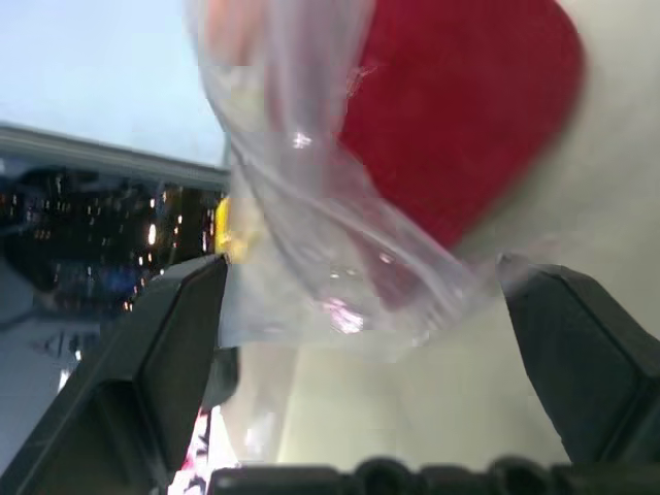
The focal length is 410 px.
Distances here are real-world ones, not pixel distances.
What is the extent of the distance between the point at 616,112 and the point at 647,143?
15 millimetres

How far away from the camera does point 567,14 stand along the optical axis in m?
0.14

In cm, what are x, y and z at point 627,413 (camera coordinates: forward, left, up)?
(6.4, -4.8, -2.6)

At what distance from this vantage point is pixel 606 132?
129 mm

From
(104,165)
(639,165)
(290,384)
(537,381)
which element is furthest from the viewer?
(104,165)

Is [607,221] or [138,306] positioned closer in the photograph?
[138,306]

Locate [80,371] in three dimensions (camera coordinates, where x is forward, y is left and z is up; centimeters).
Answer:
(6.1, 3.7, -1.8)

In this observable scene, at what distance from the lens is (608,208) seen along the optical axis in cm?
12.5

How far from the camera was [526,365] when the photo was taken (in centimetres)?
9.4

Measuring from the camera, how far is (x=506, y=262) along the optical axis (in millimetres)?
103

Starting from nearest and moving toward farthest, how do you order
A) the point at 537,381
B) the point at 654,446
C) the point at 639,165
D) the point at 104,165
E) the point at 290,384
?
1. the point at 654,446
2. the point at 537,381
3. the point at 639,165
4. the point at 290,384
5. the point at 104,165

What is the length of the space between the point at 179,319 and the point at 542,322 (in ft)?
0.24

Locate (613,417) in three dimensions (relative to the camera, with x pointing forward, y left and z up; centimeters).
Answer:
(6.7, -4.8, -2.8)

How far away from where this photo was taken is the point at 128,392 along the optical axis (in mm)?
60

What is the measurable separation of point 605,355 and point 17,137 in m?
0.86

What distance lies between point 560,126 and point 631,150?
0.03 metres

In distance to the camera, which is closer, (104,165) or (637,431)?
(637,431)

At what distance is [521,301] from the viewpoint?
0.10 meters

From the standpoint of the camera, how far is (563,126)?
0.455 feet

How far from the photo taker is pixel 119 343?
6.5cm
